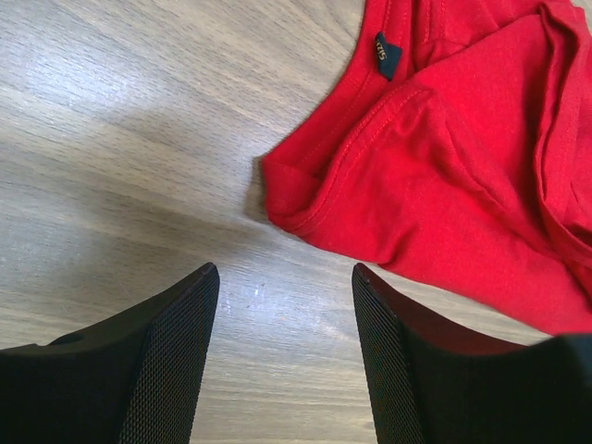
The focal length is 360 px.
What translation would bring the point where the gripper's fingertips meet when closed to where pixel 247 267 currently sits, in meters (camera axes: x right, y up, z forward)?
(-0.018, -0.001, 0.027)

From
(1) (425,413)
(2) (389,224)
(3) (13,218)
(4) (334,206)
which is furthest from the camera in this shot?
(2) (389,224)

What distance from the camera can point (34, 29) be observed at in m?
0.124

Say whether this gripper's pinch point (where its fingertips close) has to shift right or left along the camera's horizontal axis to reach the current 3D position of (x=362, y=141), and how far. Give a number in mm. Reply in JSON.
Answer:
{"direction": "right", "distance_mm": 36}

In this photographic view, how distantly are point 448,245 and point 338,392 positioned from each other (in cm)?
11.0

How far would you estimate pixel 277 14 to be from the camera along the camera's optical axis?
157 mm

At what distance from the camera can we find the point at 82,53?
0.131 metres

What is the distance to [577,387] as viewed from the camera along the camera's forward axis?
1.31 inches

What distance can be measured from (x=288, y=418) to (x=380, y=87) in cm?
18.8

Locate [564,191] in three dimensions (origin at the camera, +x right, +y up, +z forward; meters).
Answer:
(0.171, 0.023, 0.230)

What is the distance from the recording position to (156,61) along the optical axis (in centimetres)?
14.2

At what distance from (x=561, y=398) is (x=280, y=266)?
153 mm

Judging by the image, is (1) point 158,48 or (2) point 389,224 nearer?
(1) point 158,48

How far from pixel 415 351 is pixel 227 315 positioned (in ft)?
0.409

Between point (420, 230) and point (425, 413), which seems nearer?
point (425, 413)

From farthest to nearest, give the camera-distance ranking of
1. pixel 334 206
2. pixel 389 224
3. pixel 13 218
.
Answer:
1. pixel 389 224
2. pixel 334 206
3. pixel 13 218

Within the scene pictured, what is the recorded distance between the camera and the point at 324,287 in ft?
0.650

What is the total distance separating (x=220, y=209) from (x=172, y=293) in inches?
2.45

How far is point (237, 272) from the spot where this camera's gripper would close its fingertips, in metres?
0.035

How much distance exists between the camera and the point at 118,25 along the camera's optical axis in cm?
13.4

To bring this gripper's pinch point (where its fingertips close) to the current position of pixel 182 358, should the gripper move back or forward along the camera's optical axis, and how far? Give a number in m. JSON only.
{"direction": "back", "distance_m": 0.046}

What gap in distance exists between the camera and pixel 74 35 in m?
0.129

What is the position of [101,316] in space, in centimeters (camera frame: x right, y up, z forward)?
(-8.4, -3.8, 15.3)

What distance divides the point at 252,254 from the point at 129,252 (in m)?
0.054

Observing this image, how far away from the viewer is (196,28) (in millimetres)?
145

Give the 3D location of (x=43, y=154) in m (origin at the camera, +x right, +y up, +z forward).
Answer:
(-0.094, 0.027, 0.132)
